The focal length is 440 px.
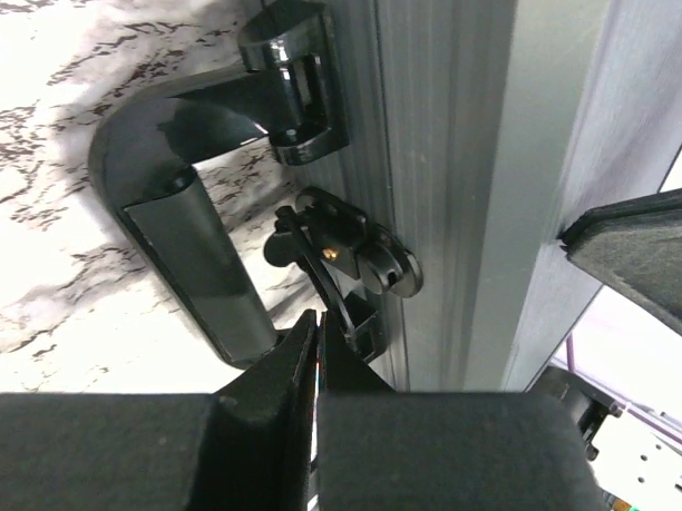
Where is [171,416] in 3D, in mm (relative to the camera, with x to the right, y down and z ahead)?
(-13, 12, 32)

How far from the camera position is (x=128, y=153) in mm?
107

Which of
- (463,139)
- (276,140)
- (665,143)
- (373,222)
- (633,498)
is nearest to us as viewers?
(463,139)

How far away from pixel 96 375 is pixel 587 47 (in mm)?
170

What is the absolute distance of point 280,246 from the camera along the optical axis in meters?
0.16

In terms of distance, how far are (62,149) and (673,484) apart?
46.4 centimetres

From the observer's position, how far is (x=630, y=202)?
120 mm

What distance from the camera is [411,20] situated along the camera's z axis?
0.08 meters

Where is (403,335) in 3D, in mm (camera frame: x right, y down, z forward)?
(26, 34, 182)

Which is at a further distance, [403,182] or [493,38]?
[403,182]

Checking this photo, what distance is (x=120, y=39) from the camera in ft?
0.37

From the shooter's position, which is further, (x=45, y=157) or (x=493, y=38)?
(x=45, y=157)

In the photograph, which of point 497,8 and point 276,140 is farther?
point 276,140

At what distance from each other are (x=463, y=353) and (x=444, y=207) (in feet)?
0.22

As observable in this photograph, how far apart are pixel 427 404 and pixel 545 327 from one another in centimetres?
17.6

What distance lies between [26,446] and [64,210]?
0.355ft

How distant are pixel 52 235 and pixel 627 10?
0.14m

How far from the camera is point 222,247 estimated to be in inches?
5.49

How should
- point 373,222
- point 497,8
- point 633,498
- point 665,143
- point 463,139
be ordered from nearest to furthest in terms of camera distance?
point 497,8 → point 463,139 → point 373,222 → point 665,143 → point 633,498

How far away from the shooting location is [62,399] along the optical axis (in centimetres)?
3.3

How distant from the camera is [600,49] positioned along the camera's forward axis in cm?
7.5

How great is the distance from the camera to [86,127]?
0.12m

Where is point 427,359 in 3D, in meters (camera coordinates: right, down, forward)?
(0.036, 0.043, 0.182)
